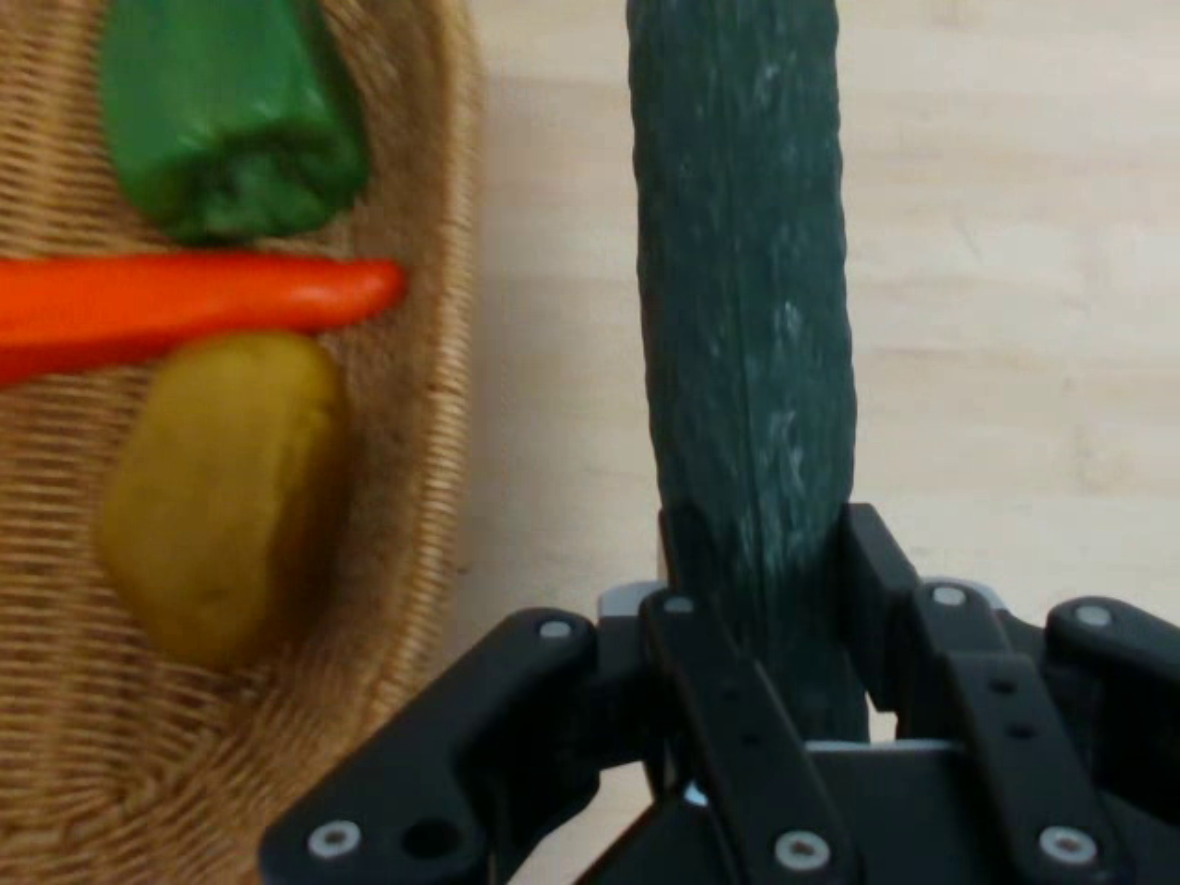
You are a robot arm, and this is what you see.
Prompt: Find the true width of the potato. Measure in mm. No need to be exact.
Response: about 59mm

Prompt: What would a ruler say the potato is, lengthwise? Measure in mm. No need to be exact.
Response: about 90mm

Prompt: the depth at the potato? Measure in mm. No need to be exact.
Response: about 283mm

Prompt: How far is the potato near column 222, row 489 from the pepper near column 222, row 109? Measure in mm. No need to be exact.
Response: about 102mm

